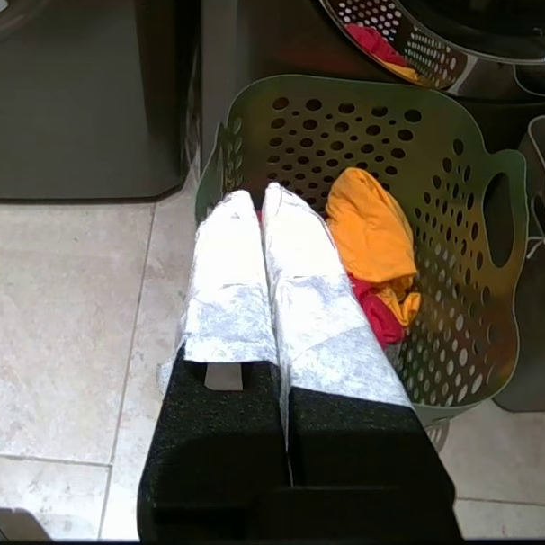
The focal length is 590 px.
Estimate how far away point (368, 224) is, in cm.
73.0
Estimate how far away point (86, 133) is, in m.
0.804
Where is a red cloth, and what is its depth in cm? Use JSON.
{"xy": [370, 40], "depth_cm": 62.3}
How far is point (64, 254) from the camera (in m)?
0.887
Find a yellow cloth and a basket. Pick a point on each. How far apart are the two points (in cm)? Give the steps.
Yellow cloth: pixel (370, 227), depth: about 72.8 cm
Basket: pixel (310, 126), depth: about 71.5 cm
Offset in the image plane: about 14.5 cm
Depth offset = 72.8 - 71.5 = 1.3 cm
Distance = sqrt(offset in the image plane^2 + depth offset^2) = sqrt(14.5^2 + 1.3^2) = 14.6 cm
